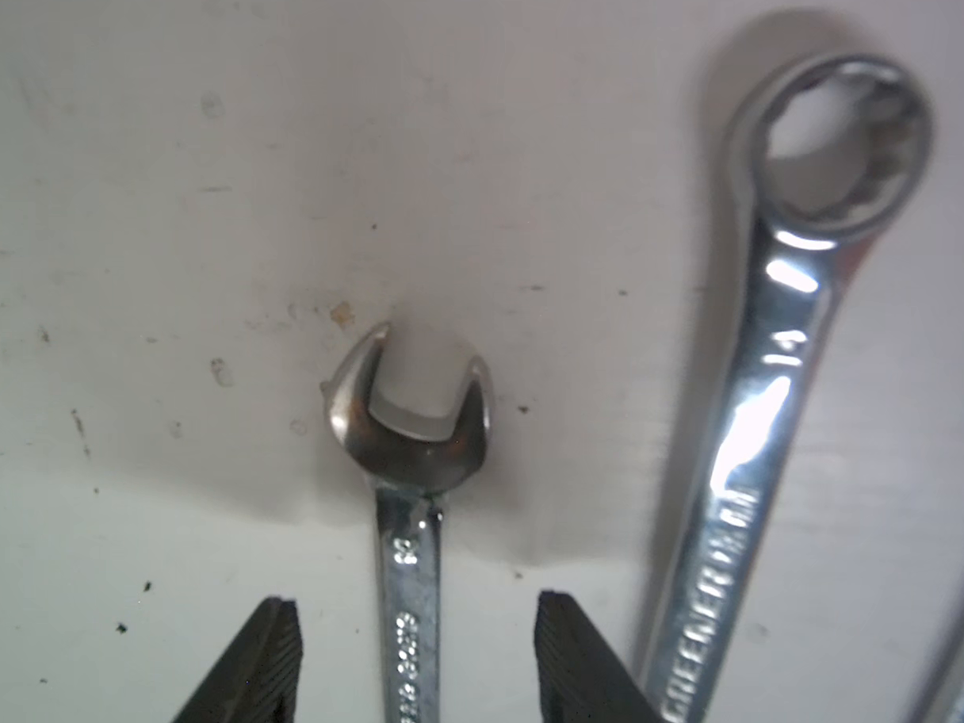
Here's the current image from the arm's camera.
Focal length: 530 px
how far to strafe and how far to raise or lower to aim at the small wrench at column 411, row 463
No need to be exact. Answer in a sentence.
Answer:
To center the small wrench at column 411, row 463 on the tool axis, the gripper moves 2 mm left and 24 mm up.
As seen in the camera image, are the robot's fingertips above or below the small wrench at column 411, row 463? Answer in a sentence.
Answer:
The robot's fingertips appear below the small wrench at column 411, row 463 in the camera image.
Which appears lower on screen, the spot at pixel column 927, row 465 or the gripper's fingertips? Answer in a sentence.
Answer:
The gripper's fingertips are lower in the photo.
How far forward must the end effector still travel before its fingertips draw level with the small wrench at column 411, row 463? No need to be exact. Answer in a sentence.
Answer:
Projected onto the approach axis, the distance from the fingertips to the small wrench at column 411, row 463 comes to 11 mm.
